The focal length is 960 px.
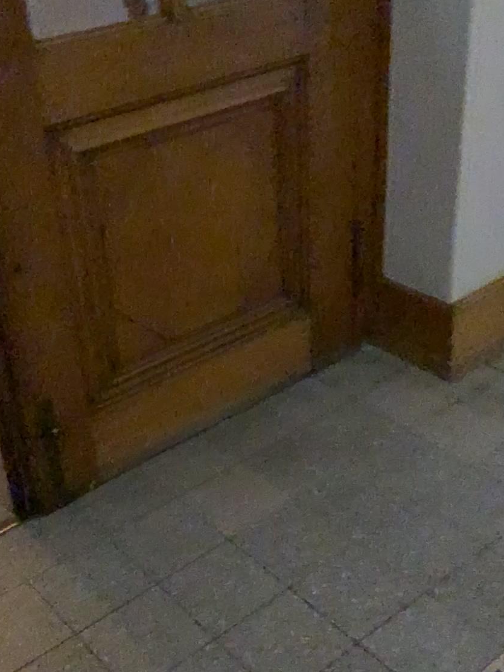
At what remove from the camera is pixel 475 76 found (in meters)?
2.36

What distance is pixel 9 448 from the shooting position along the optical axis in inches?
86.4

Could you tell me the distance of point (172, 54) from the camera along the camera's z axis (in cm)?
206

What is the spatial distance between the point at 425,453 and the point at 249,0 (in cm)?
117

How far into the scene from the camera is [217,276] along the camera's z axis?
2399 mm

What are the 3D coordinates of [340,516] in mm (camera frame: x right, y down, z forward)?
(204, 418, 2231)

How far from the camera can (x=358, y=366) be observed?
2755 mm

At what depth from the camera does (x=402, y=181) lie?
2.59m

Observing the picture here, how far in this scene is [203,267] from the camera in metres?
2.36

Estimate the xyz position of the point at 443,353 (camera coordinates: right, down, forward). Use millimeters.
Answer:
(534, 49, 2674)

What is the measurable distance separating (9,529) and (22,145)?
2.97 ft

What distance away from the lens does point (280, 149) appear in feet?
7.86

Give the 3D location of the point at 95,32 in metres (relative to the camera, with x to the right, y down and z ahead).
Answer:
(-0.32, -0.62, 1.95)

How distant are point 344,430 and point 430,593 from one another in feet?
1.96

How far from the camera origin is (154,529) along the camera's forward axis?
2.22 metres
